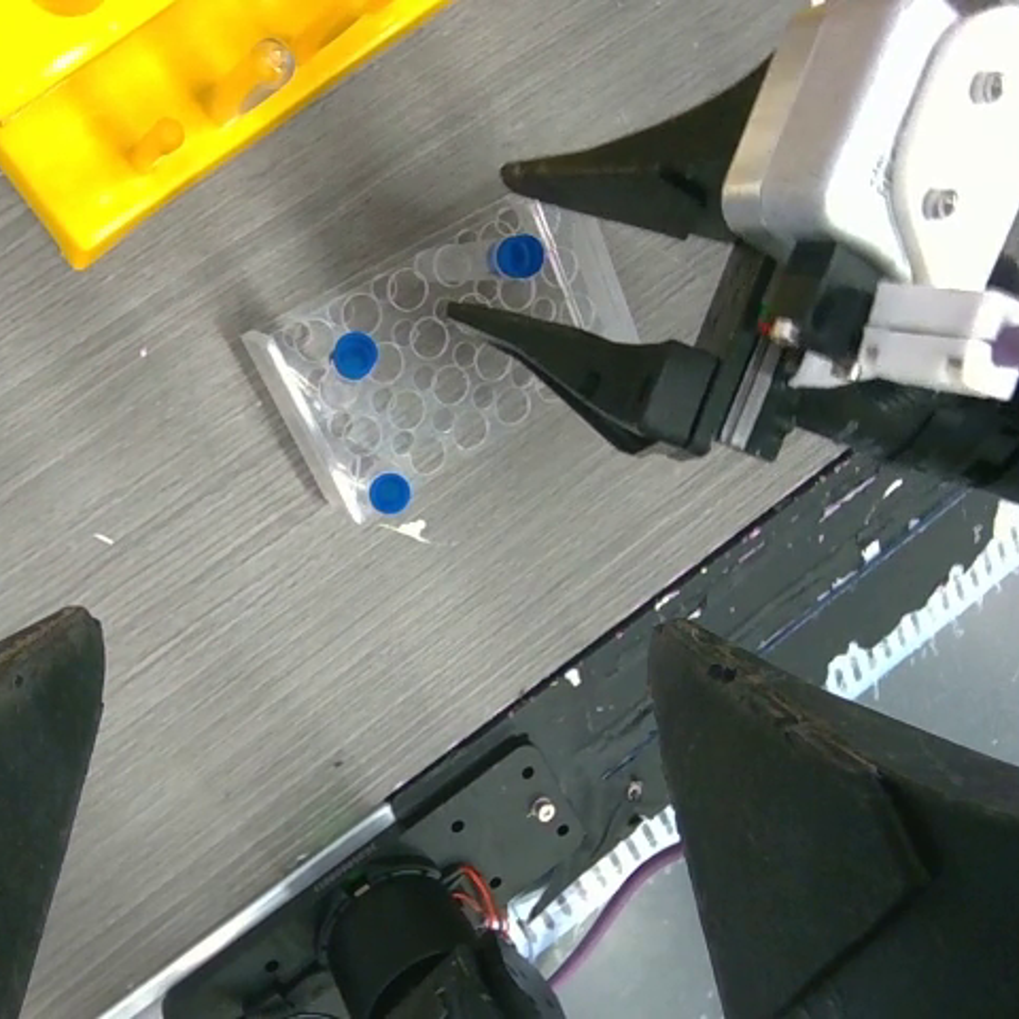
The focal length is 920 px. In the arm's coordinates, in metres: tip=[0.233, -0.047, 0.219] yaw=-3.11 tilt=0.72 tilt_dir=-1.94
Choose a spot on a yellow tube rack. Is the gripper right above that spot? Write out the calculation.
Yellow tube rack: at (115, 94)
Where the gripper would land: (201, 447)
Error right in the image ≈ -0.024 m
Error up in the image ≈ 0.118 m
Image right, in the arm's axes = (cos(yaw), sin(yaw)) = (cos(-3.11), sin(-3.11)) = (-1.000, -0.032)
Image up, in the arm's axes = (-sin(yaw), cos(yaw)) = (0.032, -1.000)
Move = error right × image right + error up × image up = -0.024 × (-1.000, -0.032) + 0.118 × (0.032, -1.000) = (0.028, -0.117) m
New position = tip + move = (0.233, -0.047) + (0.028, -0.117) = (0.261, -0.164) m
Distance to move = √(0.028² + (-0.117)²) = 0.120 m
Lined up (within 0.02 m)? 0.120 ≥ 0.02, so no
